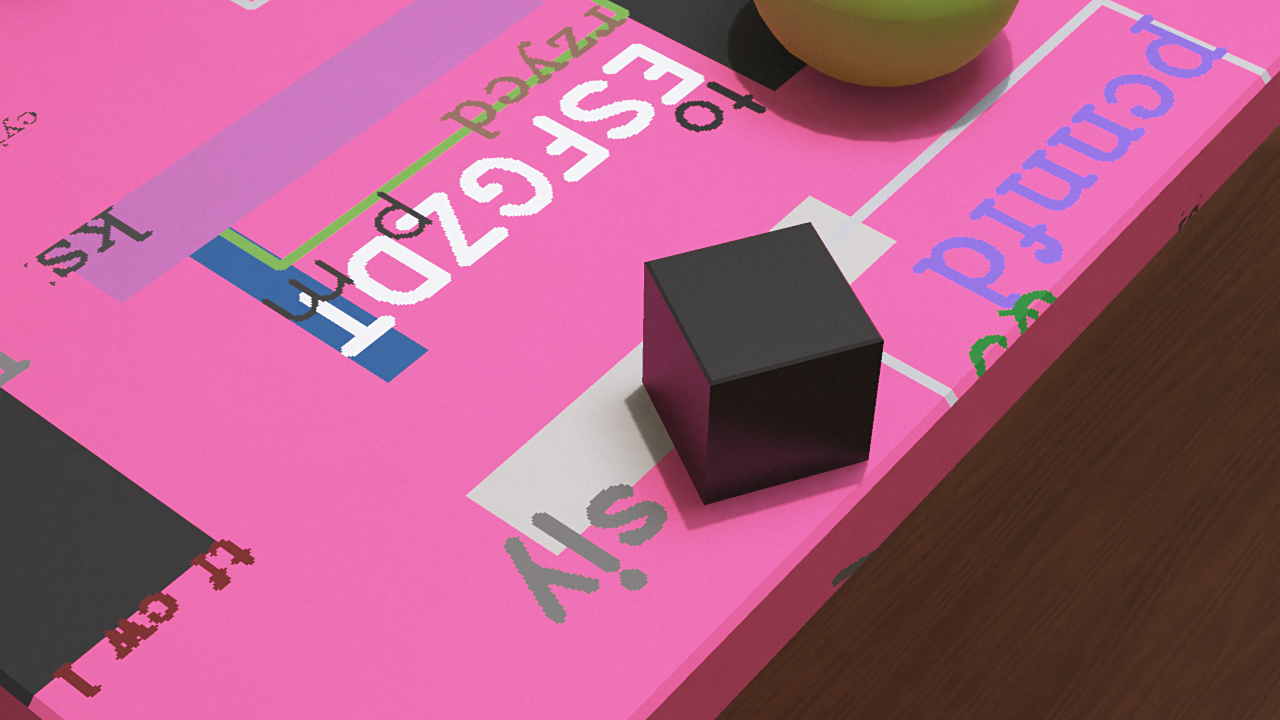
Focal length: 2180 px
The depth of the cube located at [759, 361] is 43.8 cm.
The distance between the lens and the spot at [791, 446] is 45.7 cm.
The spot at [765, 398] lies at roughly 44.3 cm from the camera.
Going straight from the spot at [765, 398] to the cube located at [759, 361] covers 0.9 cm.
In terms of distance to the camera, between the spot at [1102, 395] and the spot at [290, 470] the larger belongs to the spot at [1102, 395].
